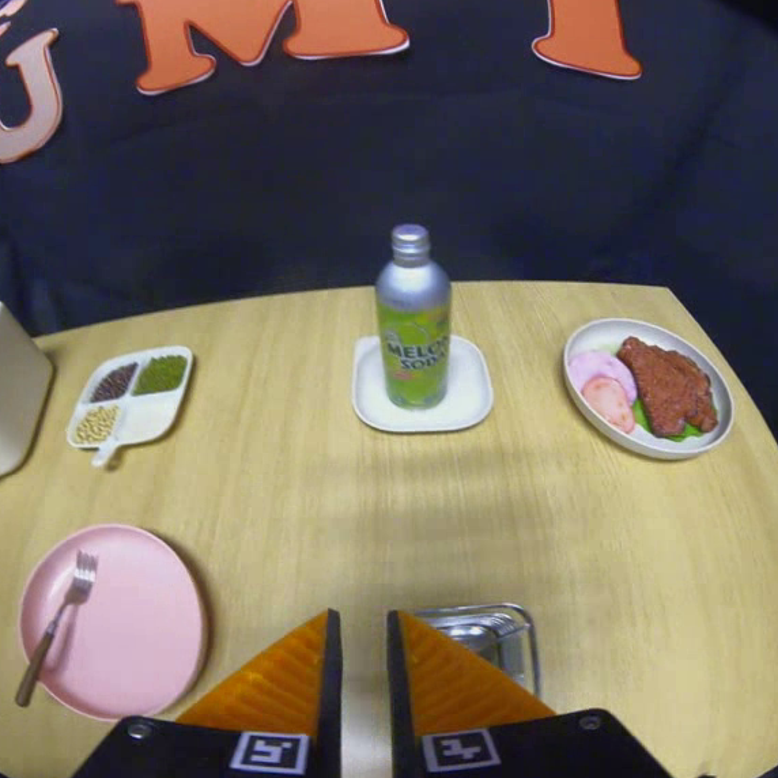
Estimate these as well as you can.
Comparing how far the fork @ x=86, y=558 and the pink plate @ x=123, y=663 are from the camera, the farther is the fork.
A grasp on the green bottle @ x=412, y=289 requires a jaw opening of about 5.8cm.
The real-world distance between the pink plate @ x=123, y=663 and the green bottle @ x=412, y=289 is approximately 41.9cm.
